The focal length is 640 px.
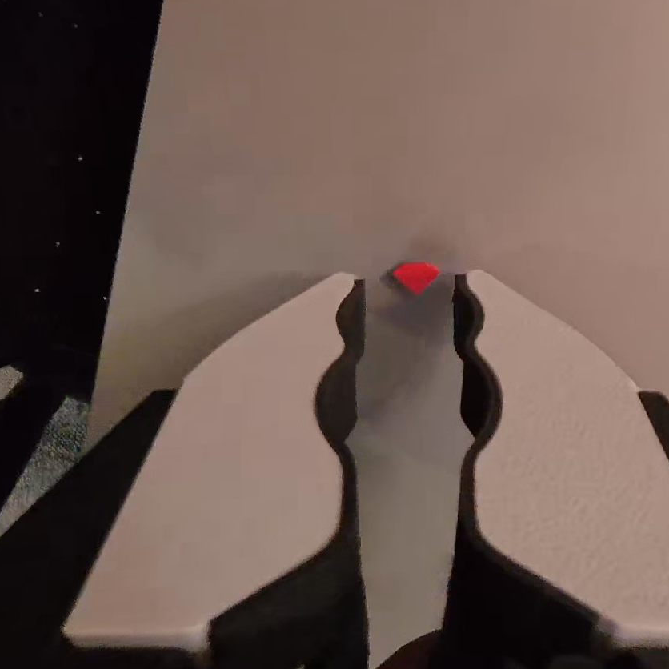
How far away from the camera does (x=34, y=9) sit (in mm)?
140

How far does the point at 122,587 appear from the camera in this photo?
0.234 ft

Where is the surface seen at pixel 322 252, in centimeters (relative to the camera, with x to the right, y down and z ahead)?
(-0.1, -1.9, 15.0)

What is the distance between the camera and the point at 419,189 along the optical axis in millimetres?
142

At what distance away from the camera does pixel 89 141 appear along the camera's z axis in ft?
0.495

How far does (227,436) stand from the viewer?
89 millimetres

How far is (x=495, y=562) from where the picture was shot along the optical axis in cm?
6.9

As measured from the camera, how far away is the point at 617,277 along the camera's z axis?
141 mm

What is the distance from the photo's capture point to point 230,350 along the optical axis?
0.348ft

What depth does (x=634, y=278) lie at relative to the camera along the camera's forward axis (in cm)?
14.1
